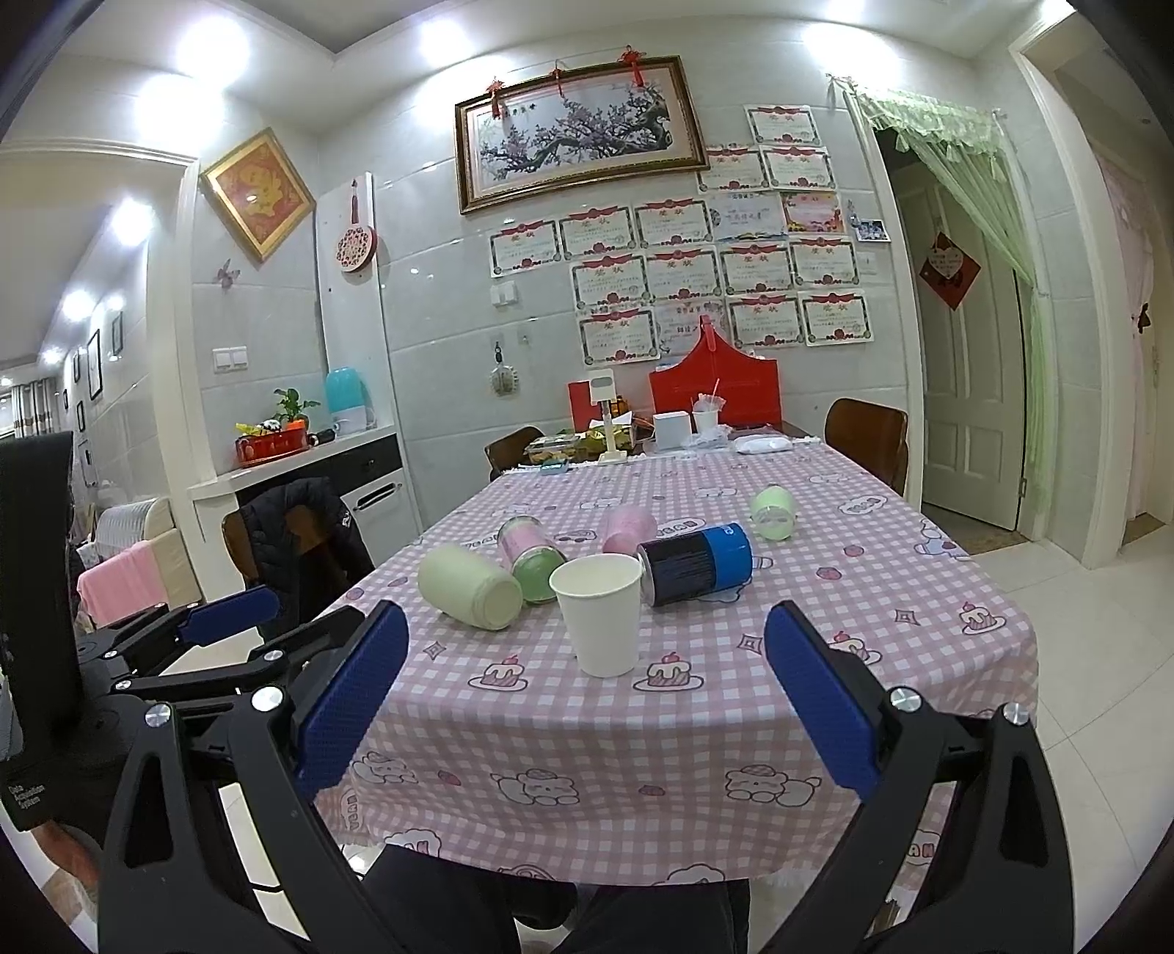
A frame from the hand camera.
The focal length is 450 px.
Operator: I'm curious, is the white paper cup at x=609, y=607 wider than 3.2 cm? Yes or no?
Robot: Yes.
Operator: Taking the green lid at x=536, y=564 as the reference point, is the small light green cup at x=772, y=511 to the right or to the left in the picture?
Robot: Right.
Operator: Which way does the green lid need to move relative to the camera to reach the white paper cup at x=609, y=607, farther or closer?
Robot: Closer.
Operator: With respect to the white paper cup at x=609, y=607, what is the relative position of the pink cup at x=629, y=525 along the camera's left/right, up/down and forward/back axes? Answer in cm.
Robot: Right by 4 cm / up by 4 cm / forward by 22 cm.
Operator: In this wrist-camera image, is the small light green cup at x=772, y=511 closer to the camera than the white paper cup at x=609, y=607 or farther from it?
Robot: Farther.
